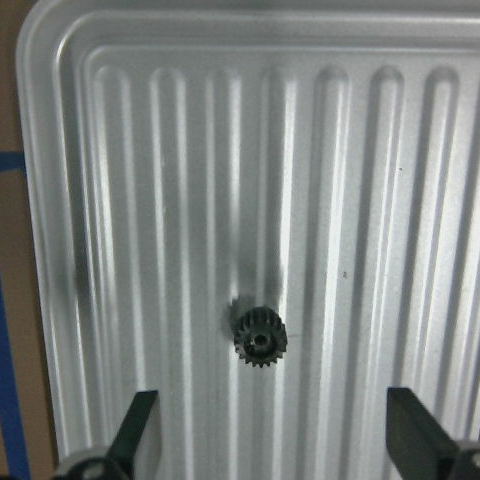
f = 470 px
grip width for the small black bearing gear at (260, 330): 2 cm
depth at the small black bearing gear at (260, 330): 19 cm
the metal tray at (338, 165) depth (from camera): 18 cm
